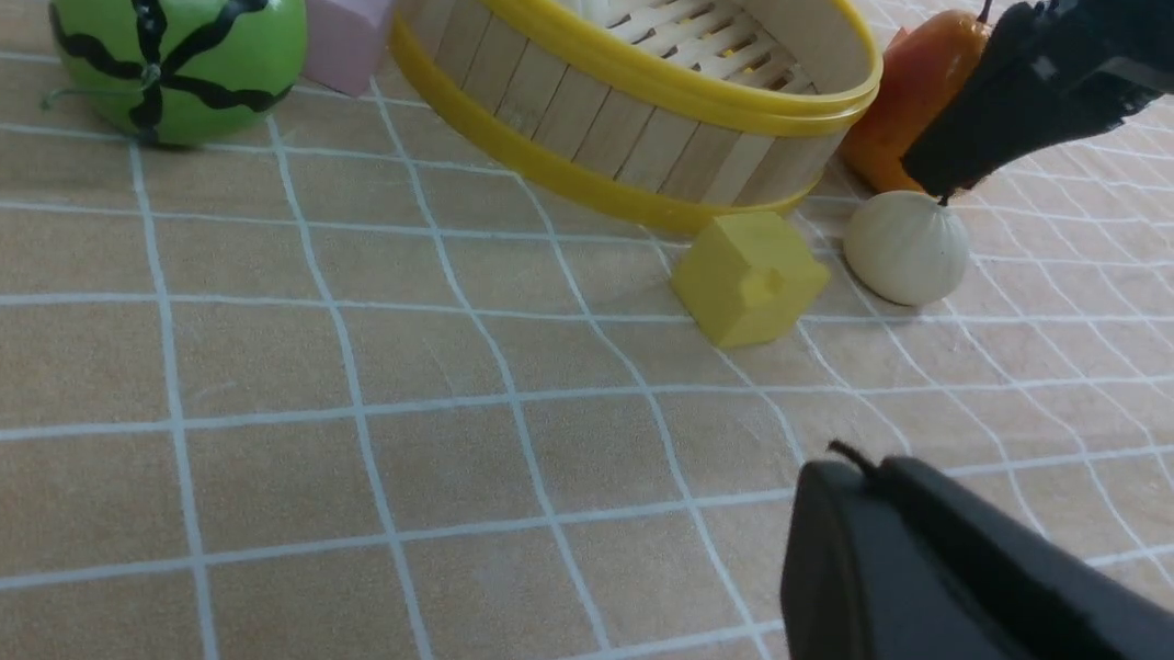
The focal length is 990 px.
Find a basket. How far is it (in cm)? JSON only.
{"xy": [670, 113], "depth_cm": 36.3}
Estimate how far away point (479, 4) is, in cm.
37.5
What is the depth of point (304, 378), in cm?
28.5
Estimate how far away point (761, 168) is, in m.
0.390
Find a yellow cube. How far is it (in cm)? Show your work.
Pixel: (748, 277)
Opposite edges: (700, 326), (796, 230)
Apparent size = sqrt((796 - 700)^2 + (326 - 230)^2) = 136 px
True size: about 4.9 cm
Depth = focal length * true size / apparent size = 990 * 4.9 / 136 = 35.7 cm
